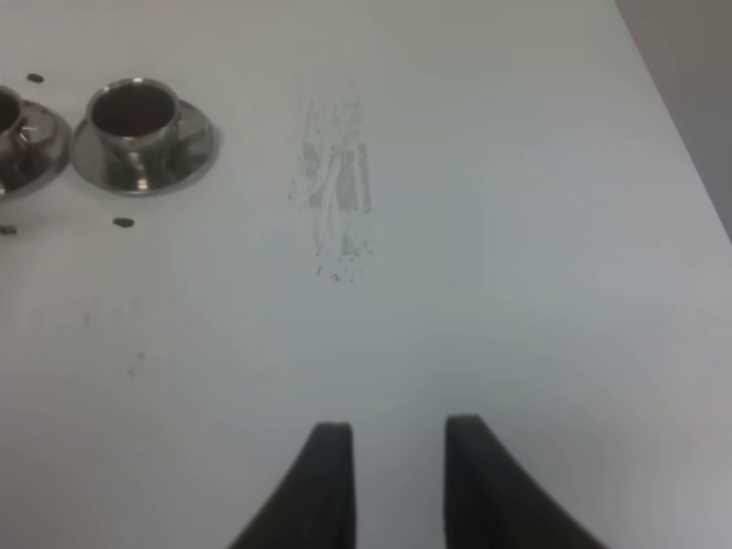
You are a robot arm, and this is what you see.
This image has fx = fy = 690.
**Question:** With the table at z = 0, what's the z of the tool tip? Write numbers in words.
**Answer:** two hundred thirty-three millimetres

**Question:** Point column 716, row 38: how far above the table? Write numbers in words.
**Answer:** fifty-five millimetres

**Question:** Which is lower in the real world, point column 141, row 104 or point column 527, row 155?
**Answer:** point column 527, row 155

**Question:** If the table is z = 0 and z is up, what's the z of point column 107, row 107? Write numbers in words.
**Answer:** thirty-seven millimetres

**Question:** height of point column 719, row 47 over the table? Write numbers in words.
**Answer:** fifty-three millimetres

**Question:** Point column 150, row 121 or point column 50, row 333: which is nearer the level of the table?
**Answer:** point column 50, row 333

